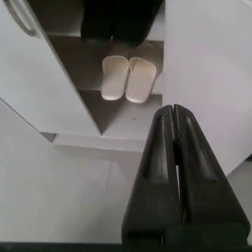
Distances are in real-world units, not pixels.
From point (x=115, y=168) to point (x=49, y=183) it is 29.4 centimeters.
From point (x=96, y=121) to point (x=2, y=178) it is 50.3 centimeters.
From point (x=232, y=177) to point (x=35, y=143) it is 91.9 centimeters.
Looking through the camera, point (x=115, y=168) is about 101.4 centimeters away.
